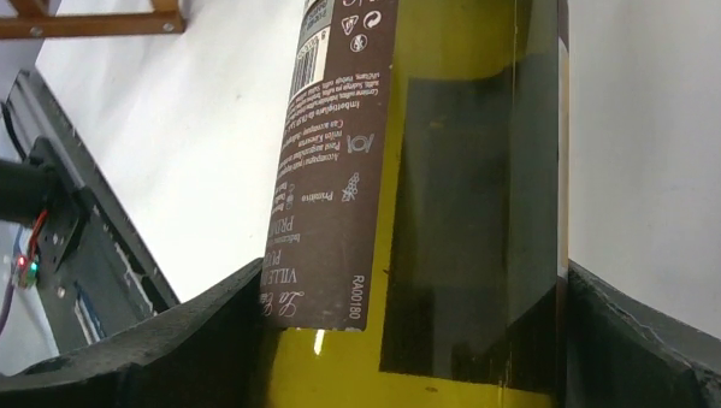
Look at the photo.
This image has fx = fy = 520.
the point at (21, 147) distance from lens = 63.7cm
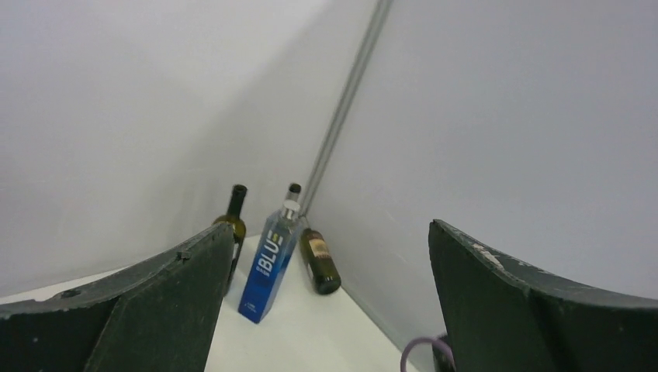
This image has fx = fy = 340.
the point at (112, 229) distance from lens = 70.4cm
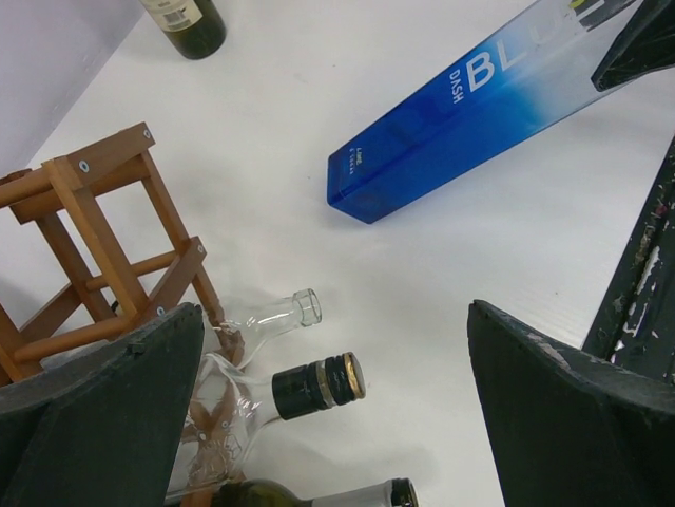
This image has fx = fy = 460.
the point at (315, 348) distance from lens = 43.4cm
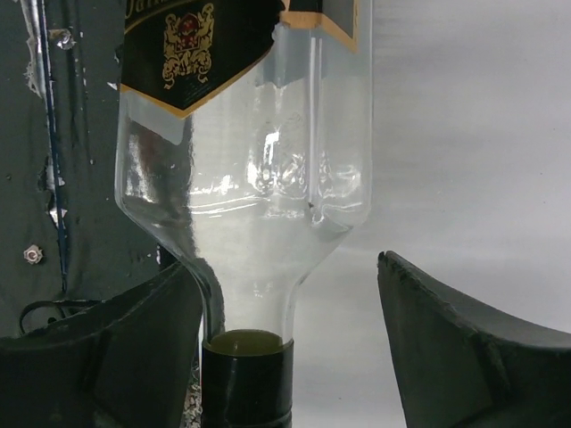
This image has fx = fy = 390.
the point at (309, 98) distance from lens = 9.2cm
